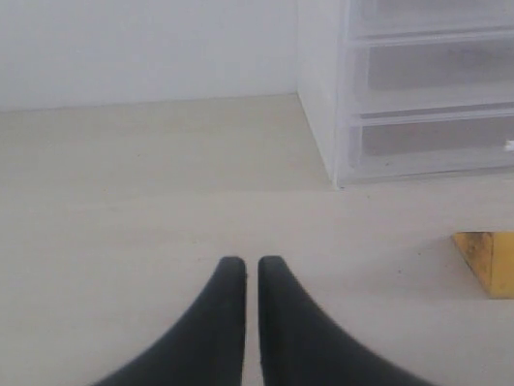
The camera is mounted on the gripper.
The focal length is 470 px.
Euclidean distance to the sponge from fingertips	279 mm
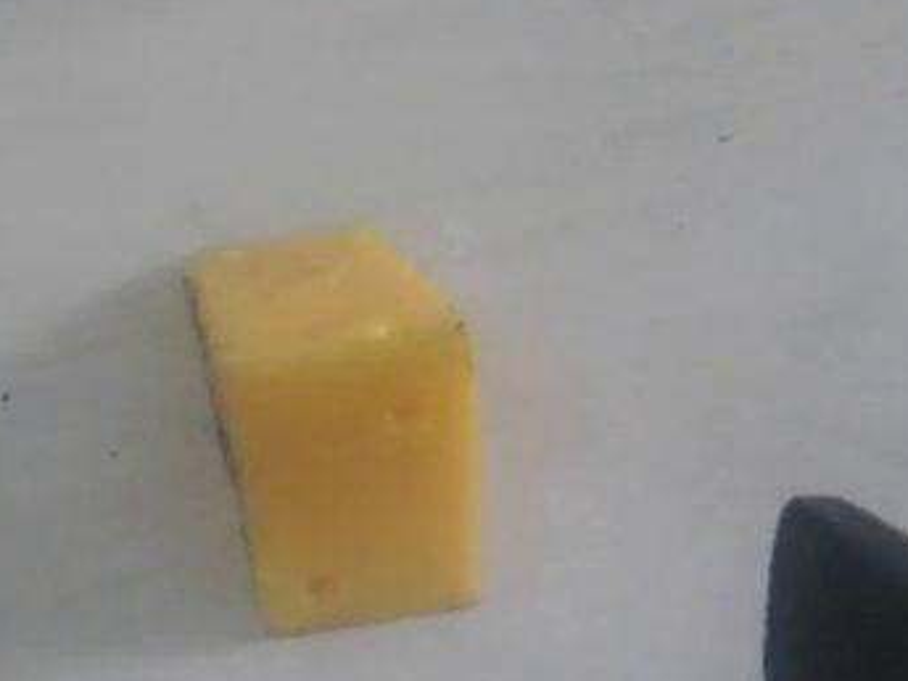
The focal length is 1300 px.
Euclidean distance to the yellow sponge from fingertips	42 mm
